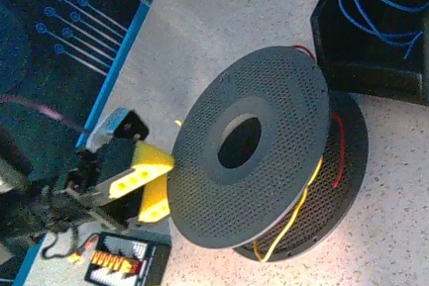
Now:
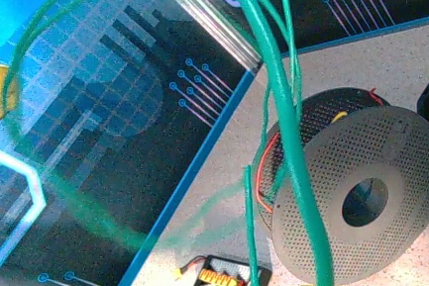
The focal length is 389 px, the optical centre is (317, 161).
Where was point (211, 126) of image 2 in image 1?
[105, 74]
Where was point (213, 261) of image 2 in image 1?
[107, 239]
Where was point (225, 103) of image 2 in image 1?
[119, 45]
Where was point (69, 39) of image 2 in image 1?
out of view
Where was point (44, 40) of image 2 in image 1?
out of view
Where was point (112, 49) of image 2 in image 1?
out of view
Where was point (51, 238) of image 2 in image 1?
out of view
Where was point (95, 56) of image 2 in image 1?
out of view
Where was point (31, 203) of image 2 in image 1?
out of view
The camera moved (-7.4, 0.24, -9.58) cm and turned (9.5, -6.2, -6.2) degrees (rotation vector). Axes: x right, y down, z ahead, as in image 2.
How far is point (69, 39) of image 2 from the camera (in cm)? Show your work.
Match in image 1: out of view, so can't triangulate
Depth ≈ 73.9 cm
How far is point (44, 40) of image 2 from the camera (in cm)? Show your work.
Match in image 1: out of view, so can't triangulate
Depth ≈ 71.0 cm
